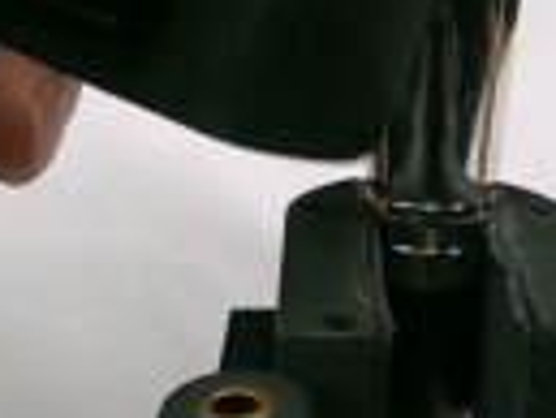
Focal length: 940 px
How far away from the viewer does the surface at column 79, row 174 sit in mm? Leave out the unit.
311

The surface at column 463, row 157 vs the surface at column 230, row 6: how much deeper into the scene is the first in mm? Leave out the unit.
24

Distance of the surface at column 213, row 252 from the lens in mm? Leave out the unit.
272

